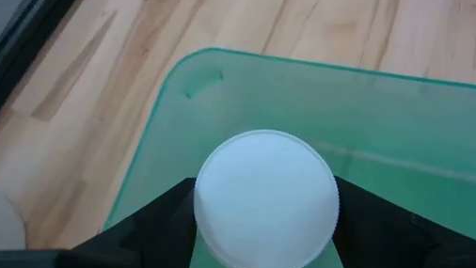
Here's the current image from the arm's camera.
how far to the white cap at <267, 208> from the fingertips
around 1.8 centimeters
